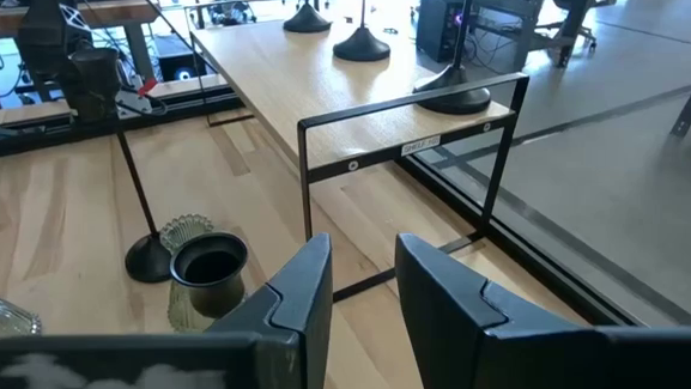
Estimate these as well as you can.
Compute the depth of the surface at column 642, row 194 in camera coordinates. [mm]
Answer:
The depth is 1918 millimeters.
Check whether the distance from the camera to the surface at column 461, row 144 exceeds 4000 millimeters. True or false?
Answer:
False.
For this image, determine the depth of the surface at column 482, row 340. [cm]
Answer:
The depth is 6.3 centimeters.
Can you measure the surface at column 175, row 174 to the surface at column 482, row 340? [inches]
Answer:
It's about 20.2 inches.
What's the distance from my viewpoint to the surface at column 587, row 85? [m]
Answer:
It's 3.037 meters away.
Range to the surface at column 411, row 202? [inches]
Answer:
18.5 inches.
